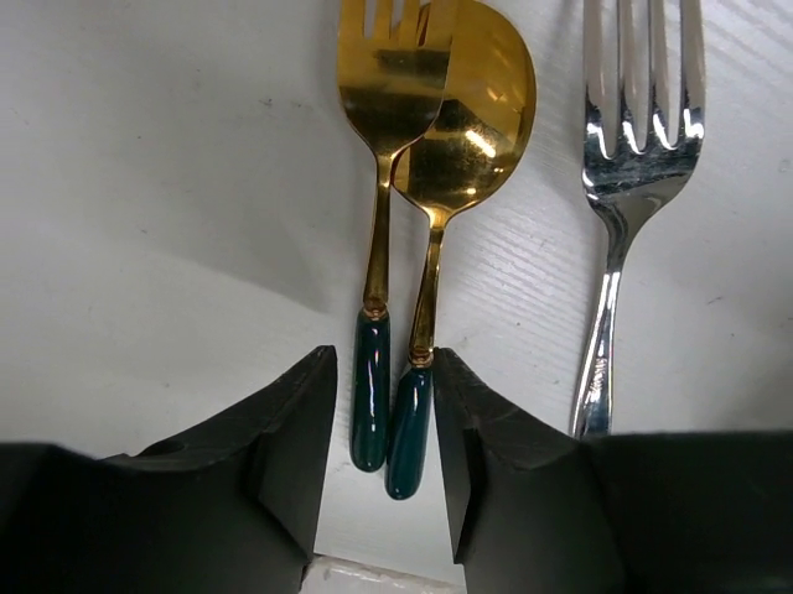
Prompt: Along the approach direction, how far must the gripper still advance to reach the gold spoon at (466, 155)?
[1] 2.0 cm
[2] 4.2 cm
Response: [1]

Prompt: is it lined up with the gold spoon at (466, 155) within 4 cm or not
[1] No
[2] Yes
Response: [1]

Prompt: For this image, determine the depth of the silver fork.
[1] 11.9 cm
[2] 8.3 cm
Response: [1]

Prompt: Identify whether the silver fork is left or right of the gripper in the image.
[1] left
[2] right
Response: [2]

